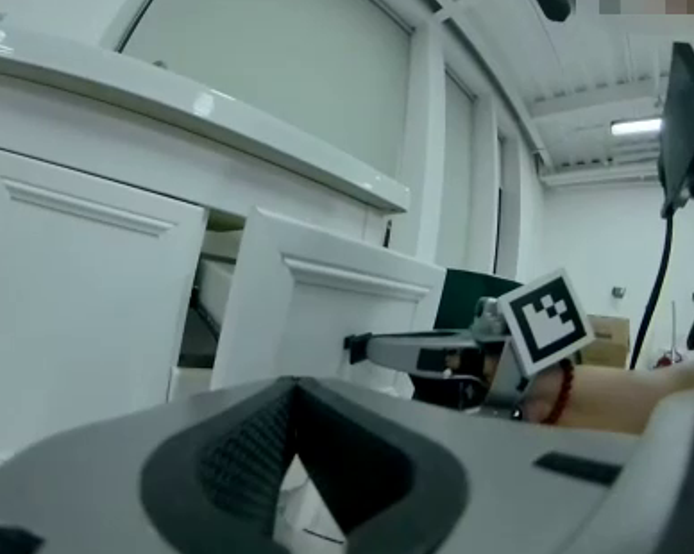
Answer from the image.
<question>What is the distance between the camera and pixel (344, 47)?</question>
<answer>123.2 centimetres</answer>
<question>Between pixel (381, 324) and pixel (514, 183), what's the distance?</question>
<answer>333.0 centimetres</answer>
<question>Estimate, in the real 3D scene, the distance from pixel (344, 47) to pixel (297, 158).</question>
<answer>142.9 centimetres</answer>
<question>If I'm looking through this camera, how far away is pixel (371, 22)?</question>
<answer>135.6 centimetres</answer>
<question>I need the actual distance from pixel (181, 54) to pixel (208, 161), not the on-screen one.</question>
<answer>91.9 centimetres</answer>
<question>Estimate the extra distance from the camera to pixel (297, 158) compared with pixel (381, 324).</question>
<answer>4.8 centimetres</answer>
